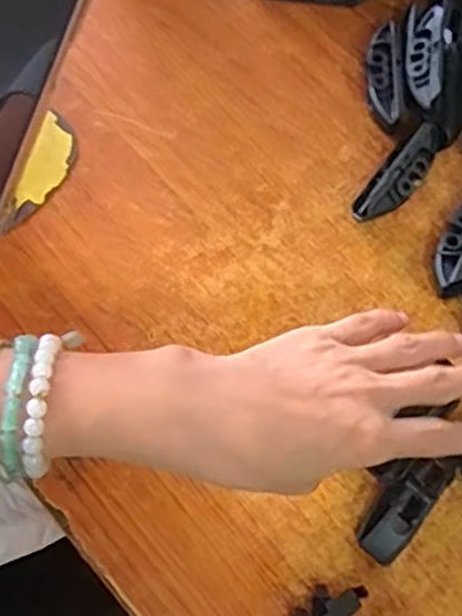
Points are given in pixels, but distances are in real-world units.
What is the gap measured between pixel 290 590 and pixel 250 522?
3.5 centimetres

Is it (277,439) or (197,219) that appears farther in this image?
(197,219)

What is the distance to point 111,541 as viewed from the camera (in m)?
0.333

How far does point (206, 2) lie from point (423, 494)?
0.322 meters

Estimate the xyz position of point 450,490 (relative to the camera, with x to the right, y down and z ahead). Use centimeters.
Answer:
(10.9, 9.1, 36.6)

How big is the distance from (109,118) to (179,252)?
3.62 inches

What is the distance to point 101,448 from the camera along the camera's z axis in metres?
0.286

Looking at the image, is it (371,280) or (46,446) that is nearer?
(46,446)

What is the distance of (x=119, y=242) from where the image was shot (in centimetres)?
38.8

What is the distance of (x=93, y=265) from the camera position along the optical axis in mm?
381

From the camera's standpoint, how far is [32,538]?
1.531 ft

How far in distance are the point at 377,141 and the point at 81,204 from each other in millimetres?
182

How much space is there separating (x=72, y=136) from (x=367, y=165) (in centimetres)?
17.3

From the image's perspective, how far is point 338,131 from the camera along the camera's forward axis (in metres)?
0.439

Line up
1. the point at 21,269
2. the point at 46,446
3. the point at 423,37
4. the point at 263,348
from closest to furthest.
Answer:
the point at 46,446 → the point at 263,348 → the point at 21,269 → the point at 423,37

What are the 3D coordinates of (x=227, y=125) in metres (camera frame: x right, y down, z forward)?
(-0.003, -0.107, 0.427)

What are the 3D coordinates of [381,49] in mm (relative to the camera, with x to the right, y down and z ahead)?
(91, -158, 445)

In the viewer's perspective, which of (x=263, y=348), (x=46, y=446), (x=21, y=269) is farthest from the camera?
(x=21, y=269)

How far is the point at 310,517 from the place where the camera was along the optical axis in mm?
352

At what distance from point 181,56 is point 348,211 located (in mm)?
141

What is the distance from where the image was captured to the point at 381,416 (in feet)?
1.007

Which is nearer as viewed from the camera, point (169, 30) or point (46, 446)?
point (46, 446)

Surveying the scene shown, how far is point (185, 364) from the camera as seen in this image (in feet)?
0.980
